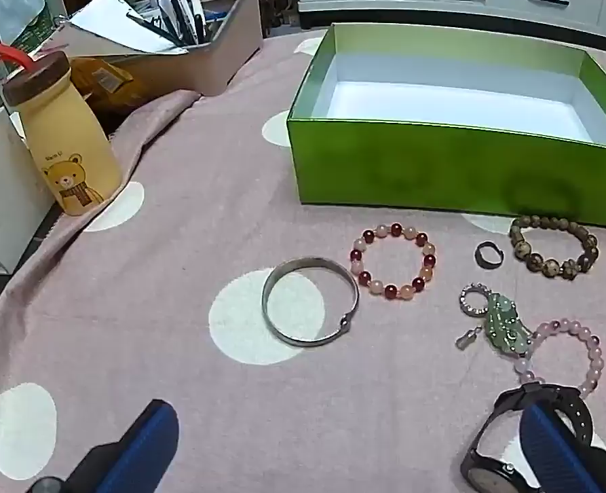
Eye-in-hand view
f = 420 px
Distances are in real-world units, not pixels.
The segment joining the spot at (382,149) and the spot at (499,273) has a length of 11.1 cm.
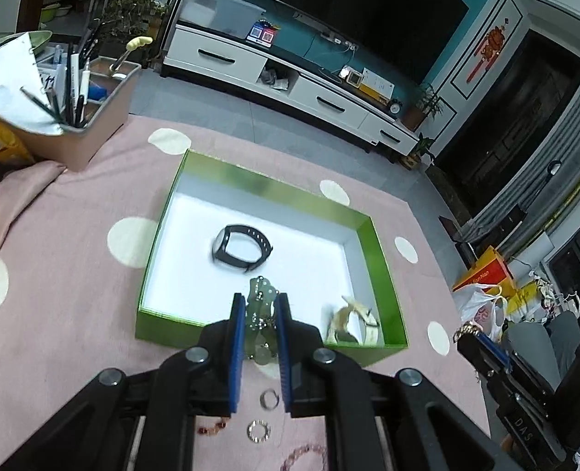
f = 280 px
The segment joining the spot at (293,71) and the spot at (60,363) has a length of 193.5 cm.
